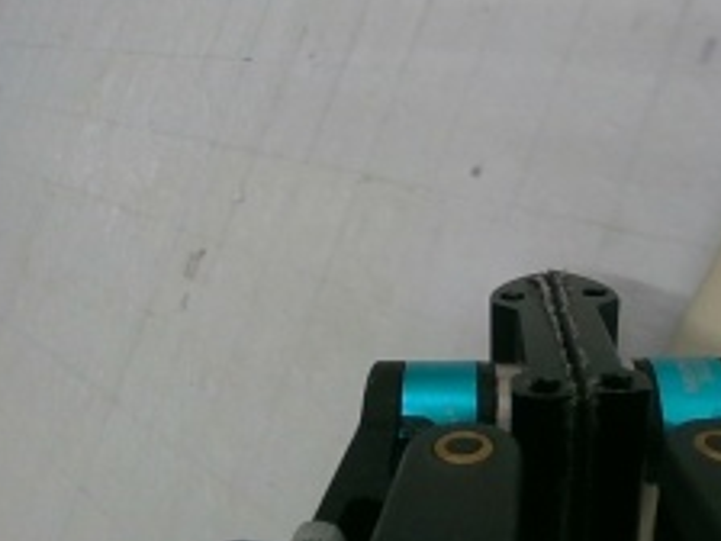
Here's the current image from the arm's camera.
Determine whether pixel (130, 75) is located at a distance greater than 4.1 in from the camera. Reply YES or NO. YES
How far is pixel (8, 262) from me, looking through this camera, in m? approximately 0.257 m
